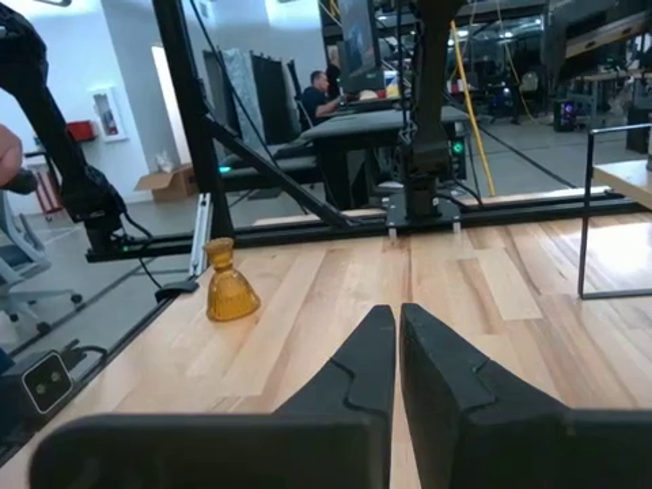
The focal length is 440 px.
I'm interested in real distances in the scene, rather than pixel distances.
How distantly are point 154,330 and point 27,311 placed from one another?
2.69 metres

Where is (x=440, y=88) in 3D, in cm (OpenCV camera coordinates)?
(16.9, -22.8, 63.4)

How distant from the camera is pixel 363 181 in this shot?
1.30 m

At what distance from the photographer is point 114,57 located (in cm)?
494.0

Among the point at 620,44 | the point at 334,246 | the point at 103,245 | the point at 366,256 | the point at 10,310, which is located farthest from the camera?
the point at 10,310

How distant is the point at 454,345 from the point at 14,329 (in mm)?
3191

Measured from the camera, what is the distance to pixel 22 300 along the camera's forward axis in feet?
9.05

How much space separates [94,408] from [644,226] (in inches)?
29.24

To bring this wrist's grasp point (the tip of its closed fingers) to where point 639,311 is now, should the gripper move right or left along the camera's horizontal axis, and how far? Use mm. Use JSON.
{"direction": "right", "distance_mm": 300}

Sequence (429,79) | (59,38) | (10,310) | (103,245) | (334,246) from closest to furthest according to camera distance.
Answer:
(429,79) → (334,246) → (103,245) → (10,310) → (59,38)

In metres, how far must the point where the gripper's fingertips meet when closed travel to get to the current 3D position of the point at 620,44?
0.26

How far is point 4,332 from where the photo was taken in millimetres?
2655

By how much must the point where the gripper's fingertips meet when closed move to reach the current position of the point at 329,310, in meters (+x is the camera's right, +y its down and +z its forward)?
(-0.013, 0.060, 0.425)

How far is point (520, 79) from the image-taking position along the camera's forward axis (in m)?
4.68

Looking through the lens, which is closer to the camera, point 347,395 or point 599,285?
point 347,395

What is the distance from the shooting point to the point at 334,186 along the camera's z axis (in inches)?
49.96

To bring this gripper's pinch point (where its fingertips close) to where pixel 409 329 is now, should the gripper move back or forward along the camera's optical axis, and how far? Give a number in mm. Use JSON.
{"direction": "back", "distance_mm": 20}

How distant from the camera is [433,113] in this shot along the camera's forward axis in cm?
65.7

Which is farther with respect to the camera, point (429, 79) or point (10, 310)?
point (10, 310)

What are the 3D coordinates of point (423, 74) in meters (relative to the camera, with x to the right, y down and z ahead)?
(0.140, -0.243, 0.619)

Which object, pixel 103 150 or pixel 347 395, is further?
pixel 103 150

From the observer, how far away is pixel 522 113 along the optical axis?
4.79m

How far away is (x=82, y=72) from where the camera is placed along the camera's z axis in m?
4.94

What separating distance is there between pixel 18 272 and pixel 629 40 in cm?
268.1

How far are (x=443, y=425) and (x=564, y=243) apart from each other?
634mm

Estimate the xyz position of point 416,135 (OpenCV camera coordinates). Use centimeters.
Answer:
(14.1, -16.9, 67.3)
